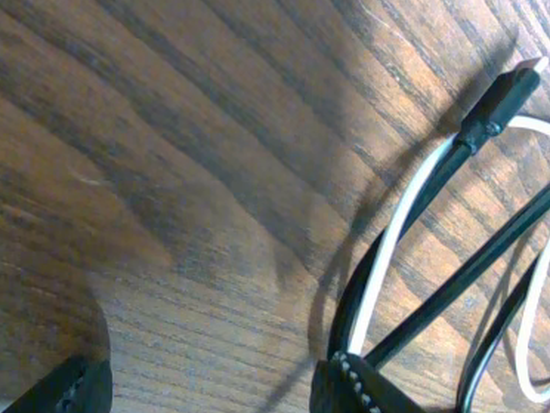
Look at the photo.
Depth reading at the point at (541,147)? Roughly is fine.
16 cm.
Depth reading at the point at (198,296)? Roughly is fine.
10 cm.
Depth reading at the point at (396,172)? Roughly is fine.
13 cm.
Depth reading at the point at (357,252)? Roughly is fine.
13 cm.
